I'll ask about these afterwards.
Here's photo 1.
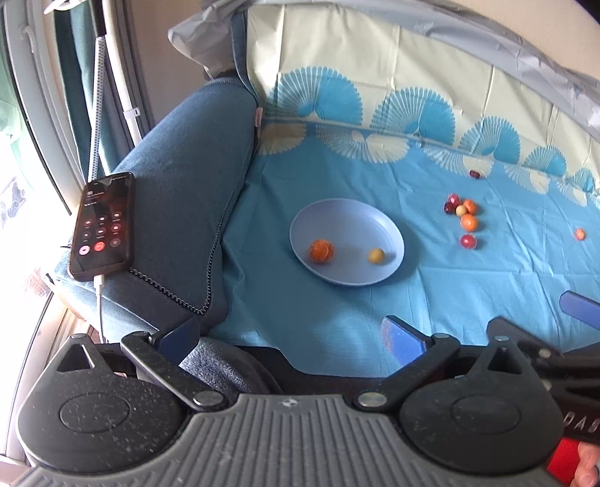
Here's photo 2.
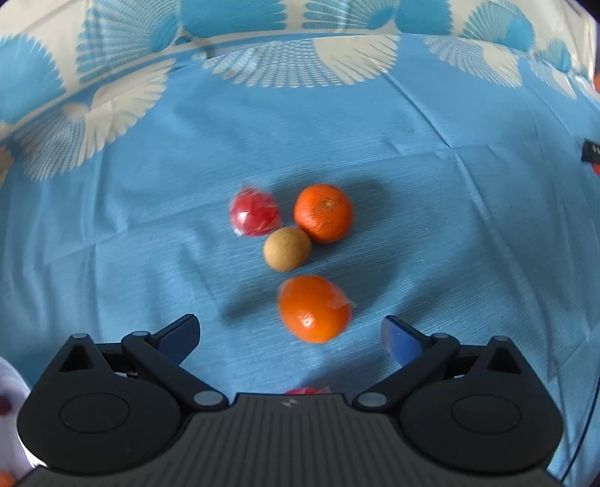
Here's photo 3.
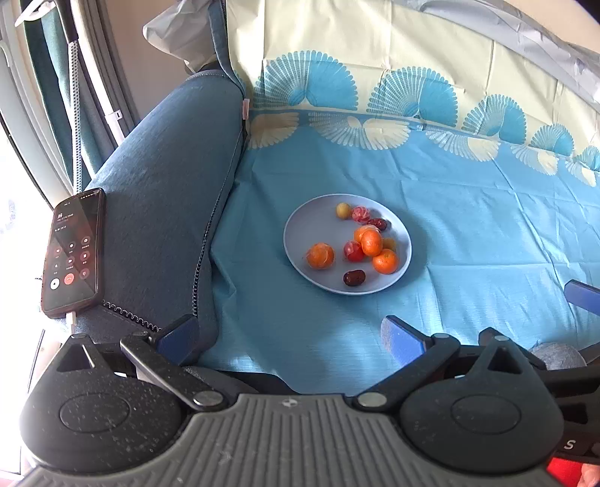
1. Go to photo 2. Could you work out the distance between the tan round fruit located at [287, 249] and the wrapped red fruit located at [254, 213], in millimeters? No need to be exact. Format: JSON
{"estimate_mm": 30}
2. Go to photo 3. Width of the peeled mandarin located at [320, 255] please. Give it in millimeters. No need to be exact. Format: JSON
{"estimate_mm": 42}
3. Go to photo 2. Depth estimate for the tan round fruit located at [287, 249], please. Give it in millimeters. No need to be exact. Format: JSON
{"estimate_mm": 159}
